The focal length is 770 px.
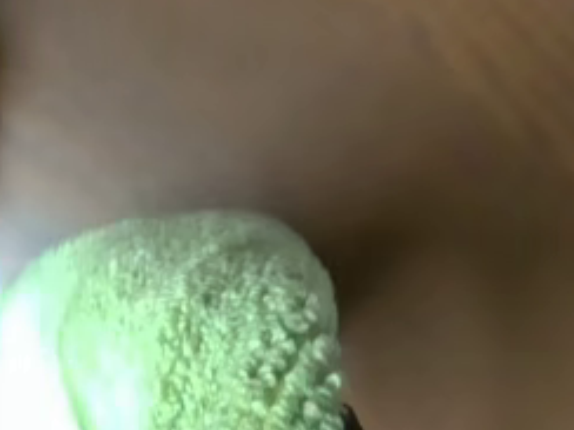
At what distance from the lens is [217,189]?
414 millimetres

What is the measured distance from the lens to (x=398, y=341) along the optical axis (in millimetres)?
409

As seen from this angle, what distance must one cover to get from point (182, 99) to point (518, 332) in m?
0.222

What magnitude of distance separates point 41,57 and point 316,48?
0.152 meters

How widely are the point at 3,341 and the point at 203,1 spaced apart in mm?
210

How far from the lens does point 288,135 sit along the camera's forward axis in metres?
0.418

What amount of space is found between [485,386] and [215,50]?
0.767 feet

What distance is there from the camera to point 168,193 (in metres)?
0.413

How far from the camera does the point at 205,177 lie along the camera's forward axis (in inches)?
16.31

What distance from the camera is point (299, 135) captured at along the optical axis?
0.418 m

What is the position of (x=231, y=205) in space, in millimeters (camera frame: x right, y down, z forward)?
(-30, -5, 413)

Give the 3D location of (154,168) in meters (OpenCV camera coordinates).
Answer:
(-0.072, -0.026, 0.414)

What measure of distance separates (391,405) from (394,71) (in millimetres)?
181

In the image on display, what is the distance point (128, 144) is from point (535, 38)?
0.235m

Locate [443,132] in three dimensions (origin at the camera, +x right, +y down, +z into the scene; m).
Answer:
(0.087, -0.046, 0.420)

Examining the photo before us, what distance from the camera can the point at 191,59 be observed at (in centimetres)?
42.0

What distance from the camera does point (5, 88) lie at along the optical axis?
0.416 metres

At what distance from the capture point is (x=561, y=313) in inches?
16.24
